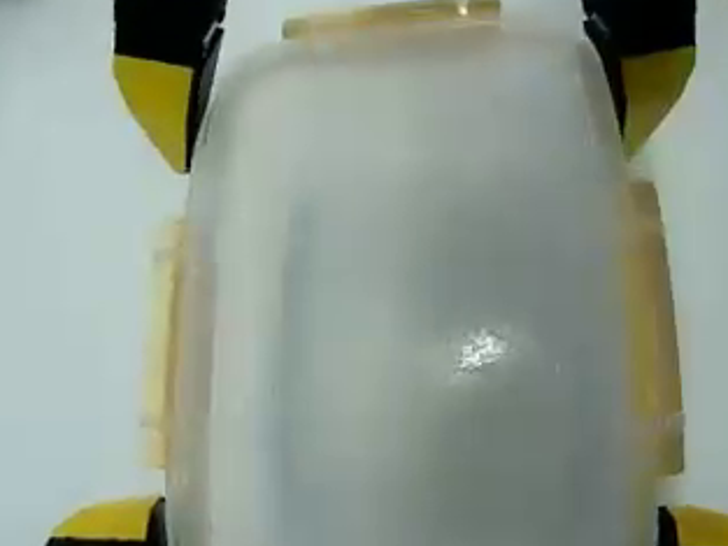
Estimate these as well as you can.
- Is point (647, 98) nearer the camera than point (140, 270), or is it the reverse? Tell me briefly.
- Should be point (647, 98).
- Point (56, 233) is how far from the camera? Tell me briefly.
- 23.6 cm from the camera.
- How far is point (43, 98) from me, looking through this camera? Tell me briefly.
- It's about 28.3 cm away.
